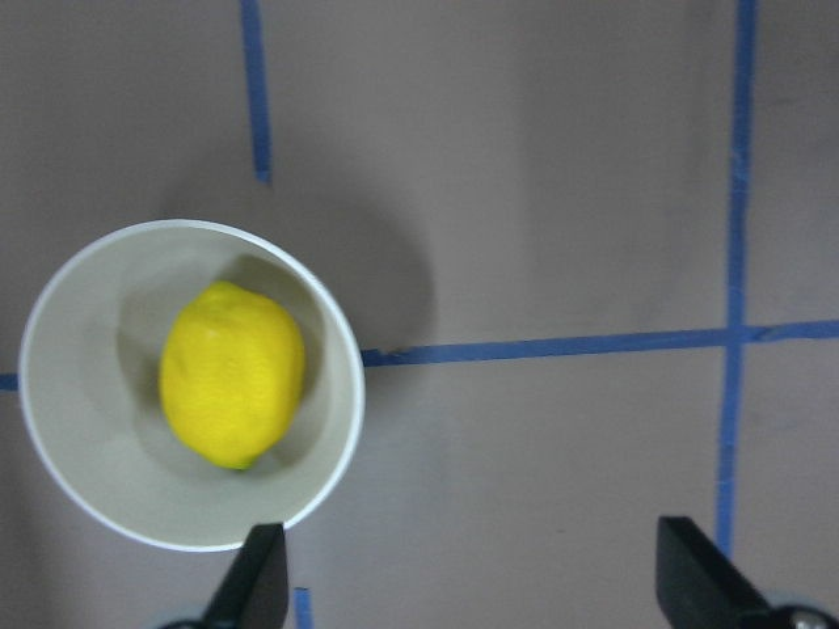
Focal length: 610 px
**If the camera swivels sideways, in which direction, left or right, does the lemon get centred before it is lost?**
left

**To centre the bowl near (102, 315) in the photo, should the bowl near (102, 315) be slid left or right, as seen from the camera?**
right

